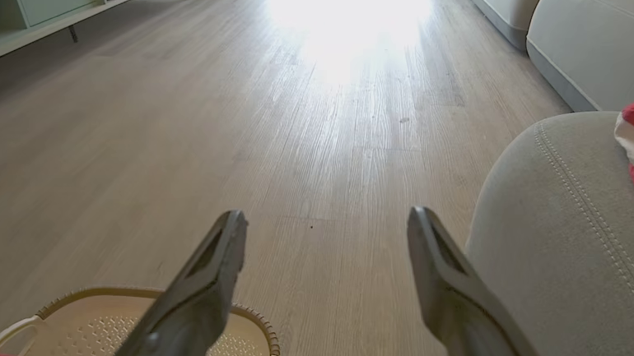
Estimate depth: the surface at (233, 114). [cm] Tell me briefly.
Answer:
Around 123.2 cm.
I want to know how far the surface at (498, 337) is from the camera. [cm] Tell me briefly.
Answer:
Roughly 7.1 cm from the viewpoint.
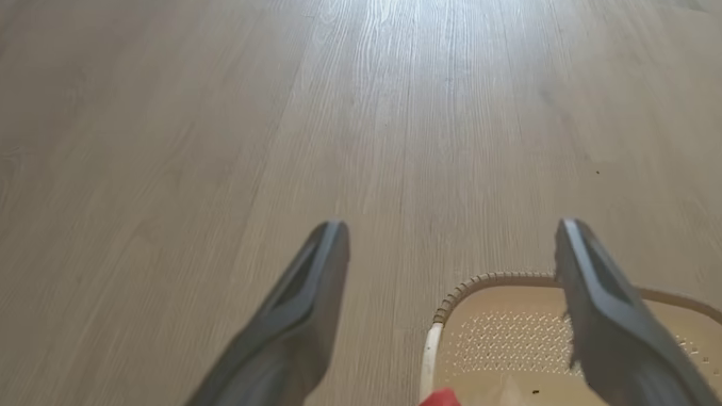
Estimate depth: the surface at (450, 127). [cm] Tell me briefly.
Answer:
Around 80.5 cm.
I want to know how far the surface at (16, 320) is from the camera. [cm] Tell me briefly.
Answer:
Roughly 59.6 cm from the viewpoint.
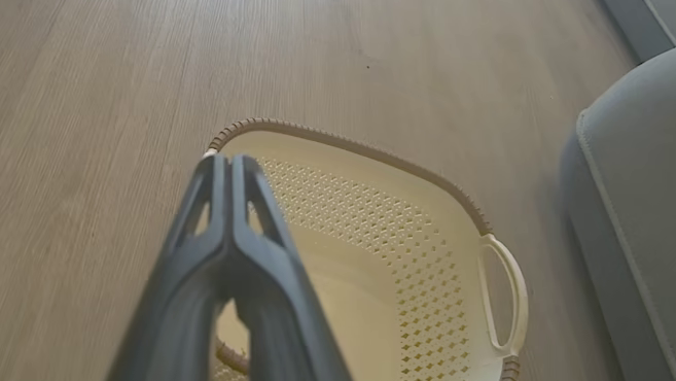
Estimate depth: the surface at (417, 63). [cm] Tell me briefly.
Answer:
Around 90.5 cm.
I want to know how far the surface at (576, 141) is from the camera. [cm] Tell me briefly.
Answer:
Roughly 78.2 cm from the viewpoint.
